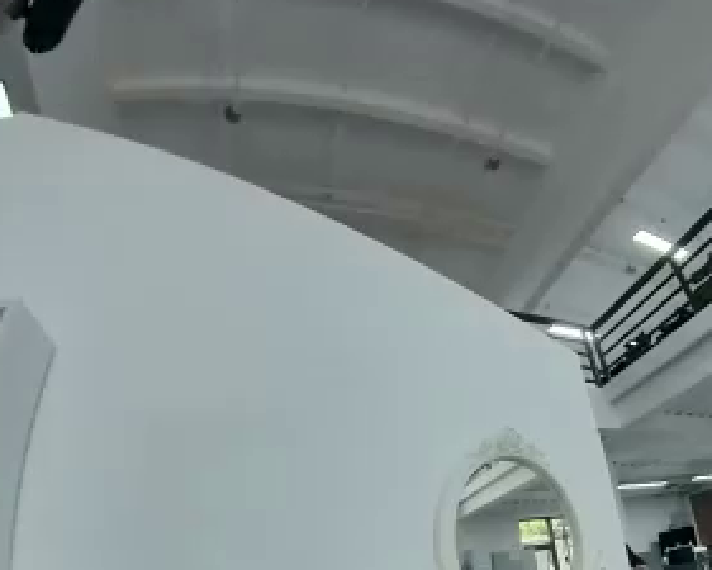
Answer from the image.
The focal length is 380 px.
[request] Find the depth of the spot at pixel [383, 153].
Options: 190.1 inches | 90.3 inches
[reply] 190.1 inches
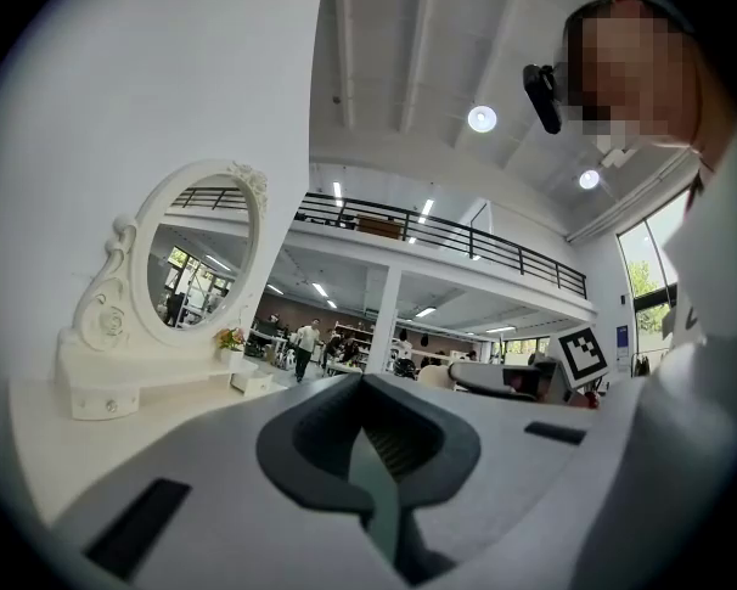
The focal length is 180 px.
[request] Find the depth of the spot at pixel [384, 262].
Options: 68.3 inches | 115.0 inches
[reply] 115.0 inches
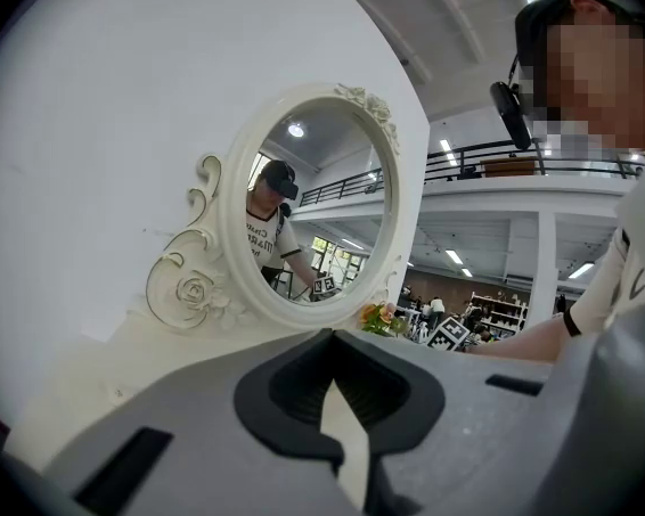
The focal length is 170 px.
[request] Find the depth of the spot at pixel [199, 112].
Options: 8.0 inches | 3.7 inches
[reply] 8.0 inches
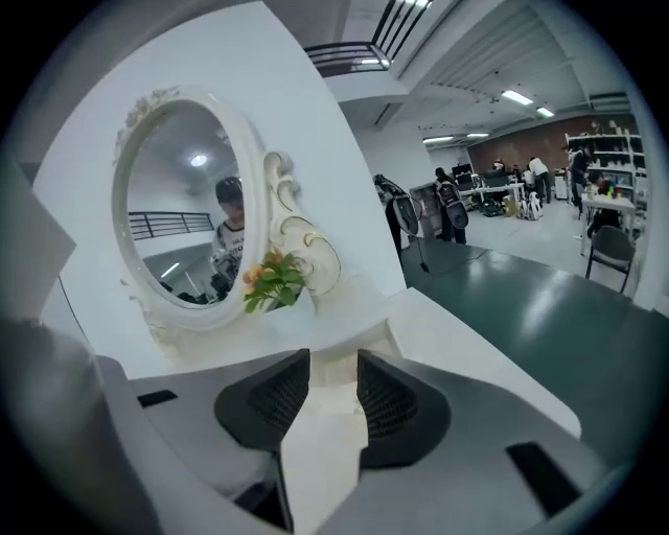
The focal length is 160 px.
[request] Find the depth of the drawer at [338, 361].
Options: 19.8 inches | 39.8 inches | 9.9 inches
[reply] 9.9 inches
